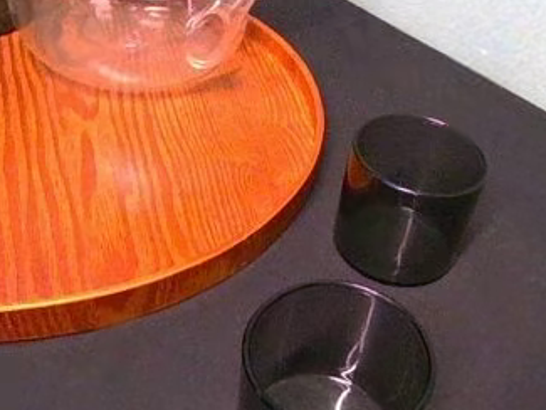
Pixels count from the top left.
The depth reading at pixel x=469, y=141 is 13 in.
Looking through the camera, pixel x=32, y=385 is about 10 in away.
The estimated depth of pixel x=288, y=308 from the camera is 10 in.
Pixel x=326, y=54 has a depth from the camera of 19 in.
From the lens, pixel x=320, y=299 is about 10 in away.
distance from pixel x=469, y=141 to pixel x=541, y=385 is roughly 5 in
